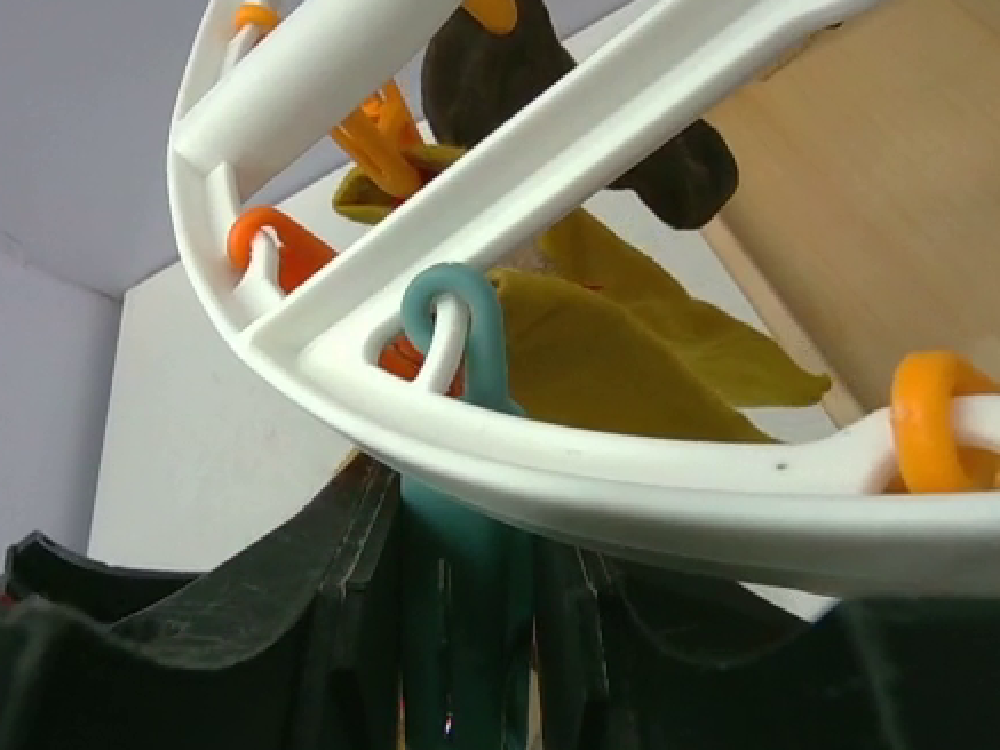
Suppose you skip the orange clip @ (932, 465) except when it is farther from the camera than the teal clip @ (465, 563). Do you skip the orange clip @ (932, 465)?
yes

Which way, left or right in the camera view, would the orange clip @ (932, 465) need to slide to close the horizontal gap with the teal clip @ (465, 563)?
left

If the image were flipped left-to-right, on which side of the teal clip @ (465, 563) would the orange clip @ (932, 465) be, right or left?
left

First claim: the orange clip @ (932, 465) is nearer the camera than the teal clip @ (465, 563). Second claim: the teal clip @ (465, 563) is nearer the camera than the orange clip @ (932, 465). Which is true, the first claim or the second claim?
the first claim

